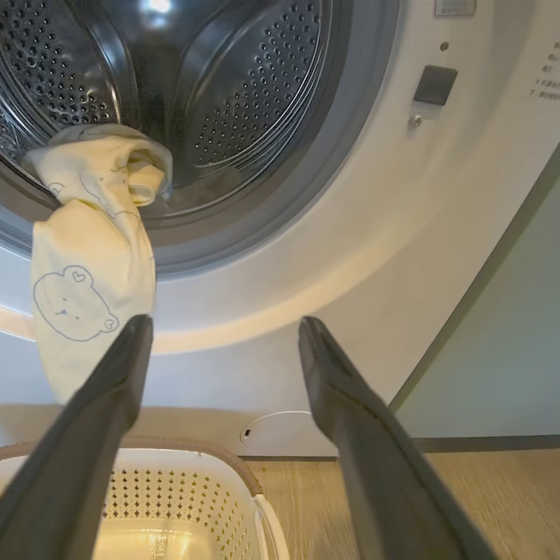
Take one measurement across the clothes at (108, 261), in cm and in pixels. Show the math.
Physical size ≈ 9.8 cm
Edges: (31, 266), (155, 259)
Size in the image = √((155 - 31)² + (266 - 259)²) = 124 px
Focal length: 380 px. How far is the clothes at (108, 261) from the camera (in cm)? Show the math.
Depth = focal length × physical size / size in the image = 380 × 9.8 / 124 = 30.0 cm
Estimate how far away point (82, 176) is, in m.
0.31
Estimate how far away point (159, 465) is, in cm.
38.4
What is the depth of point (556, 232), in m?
0.29
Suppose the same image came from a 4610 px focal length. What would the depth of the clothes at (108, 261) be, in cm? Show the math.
Depth = focal length × physical size / size in the image = 4610 × 9.8 / 124 = 364.3 cm
